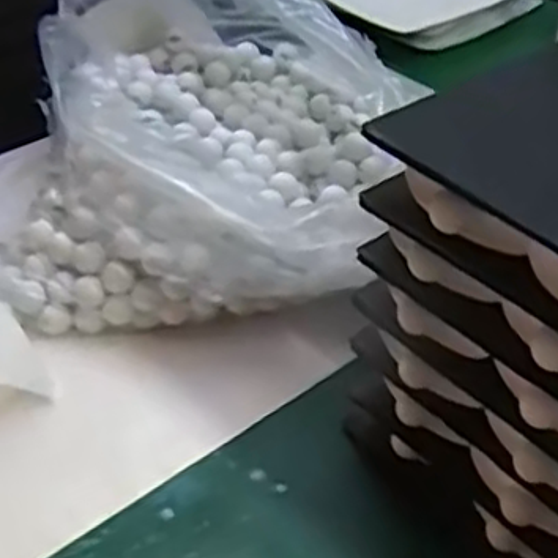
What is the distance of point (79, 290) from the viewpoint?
47.7cm

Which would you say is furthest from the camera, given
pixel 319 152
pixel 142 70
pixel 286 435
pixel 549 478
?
pixel 142 70

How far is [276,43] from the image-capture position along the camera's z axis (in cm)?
60.3

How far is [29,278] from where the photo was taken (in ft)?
1.57

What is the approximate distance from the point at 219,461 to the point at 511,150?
19.2cm

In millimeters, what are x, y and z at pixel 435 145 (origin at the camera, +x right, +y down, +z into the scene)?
(54, -46, 328)

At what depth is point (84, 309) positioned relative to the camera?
0.48m

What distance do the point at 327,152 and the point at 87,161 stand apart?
0.436 feet

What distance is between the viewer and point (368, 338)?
16.00 inches

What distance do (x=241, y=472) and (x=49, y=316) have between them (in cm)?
13.3

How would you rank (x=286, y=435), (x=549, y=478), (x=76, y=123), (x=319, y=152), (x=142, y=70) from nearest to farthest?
(x=549, y=478)
(x=286, y=435)
(x=76, y=123)
(x=319, y=152)
(x=142, y=70)

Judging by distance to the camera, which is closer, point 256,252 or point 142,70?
point 256,252

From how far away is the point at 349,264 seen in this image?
0.47 m

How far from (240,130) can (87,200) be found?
0.352 ft

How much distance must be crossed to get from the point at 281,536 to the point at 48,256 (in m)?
0.19

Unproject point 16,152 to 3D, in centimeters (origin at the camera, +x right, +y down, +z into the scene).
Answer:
(-16.4, -7.9, 60.5)

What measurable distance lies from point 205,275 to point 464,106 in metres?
0.17

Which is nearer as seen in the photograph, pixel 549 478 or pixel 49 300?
pixel 549 478

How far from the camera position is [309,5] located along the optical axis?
49.6 centimetres

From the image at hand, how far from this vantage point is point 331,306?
0.49 m

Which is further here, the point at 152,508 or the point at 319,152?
the point at 319,152

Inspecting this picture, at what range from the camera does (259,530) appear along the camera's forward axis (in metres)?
0.40

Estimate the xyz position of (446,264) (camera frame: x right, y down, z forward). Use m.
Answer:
(0.060, -0.005, 0.338)
